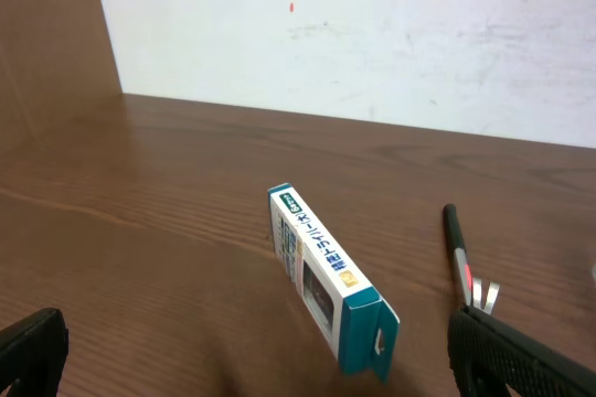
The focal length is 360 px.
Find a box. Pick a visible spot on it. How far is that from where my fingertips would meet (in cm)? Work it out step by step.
Where the fingertips would meet: at (266, 325), depth: about 9.5 cm
Box: at (352, 313), depth: about 20.6 cm
Ahead = object depth - fingertip depth = 20.6 - 9.5 = 11.1 cm
Right of the fingertips: about 4.8 cm
Down from the fingertips: about 3.2 cm
Total distance = sqrt(ahead^2 + right^2 + down^2) = sqrt(11.1^2 + 4.8^2 + 3.2^2) = 12.5 cm
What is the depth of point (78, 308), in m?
0.298
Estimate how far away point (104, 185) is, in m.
0.450
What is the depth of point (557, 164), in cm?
48.2
